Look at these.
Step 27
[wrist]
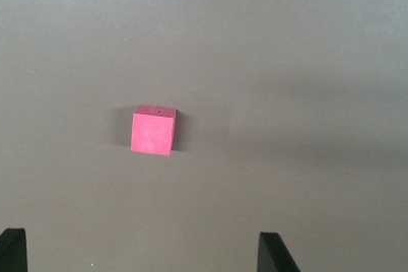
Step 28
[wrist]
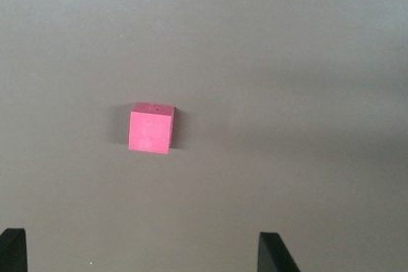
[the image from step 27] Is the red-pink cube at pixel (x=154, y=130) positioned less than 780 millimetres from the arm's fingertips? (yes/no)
yes
